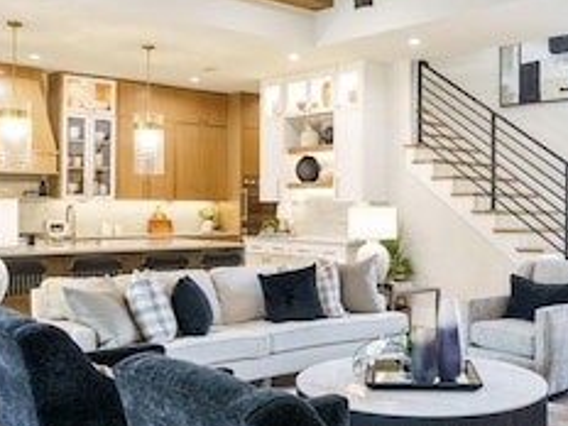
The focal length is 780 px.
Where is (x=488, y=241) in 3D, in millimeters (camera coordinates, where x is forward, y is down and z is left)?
(7594, 284, -2062)

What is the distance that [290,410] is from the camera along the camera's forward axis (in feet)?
5.90

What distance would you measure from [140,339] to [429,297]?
13.4 feet

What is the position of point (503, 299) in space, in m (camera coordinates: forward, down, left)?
(5.49, 0.63, -1.60)

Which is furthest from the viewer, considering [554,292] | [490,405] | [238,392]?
[554,292]

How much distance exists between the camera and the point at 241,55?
322 inches

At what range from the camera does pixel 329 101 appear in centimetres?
873

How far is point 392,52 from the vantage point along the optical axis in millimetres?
7806

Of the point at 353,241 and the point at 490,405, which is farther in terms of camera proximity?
the point at 353,241

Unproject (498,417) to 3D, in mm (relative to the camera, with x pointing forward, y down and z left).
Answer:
(3454, 932, -981)

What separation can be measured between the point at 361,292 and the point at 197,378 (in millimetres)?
4089

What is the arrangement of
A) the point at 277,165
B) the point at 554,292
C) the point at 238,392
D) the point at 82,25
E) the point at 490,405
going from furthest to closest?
1. the point at 277,165
2. the point at 82,25
3. the point at 554,292
4. the point at 490,405
5. the point at 238,392

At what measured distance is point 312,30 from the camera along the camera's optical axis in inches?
298

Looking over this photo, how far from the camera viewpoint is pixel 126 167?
10366mm

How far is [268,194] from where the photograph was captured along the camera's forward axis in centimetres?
950

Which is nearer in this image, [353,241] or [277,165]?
[353,241]

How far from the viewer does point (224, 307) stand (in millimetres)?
5456

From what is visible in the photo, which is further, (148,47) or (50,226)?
(50,226)

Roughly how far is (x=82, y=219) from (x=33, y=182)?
74 cm

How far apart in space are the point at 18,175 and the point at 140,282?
220 inches

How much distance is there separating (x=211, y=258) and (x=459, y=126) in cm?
353

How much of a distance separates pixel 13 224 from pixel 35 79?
5.17 m

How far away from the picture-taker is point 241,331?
511 centimetres
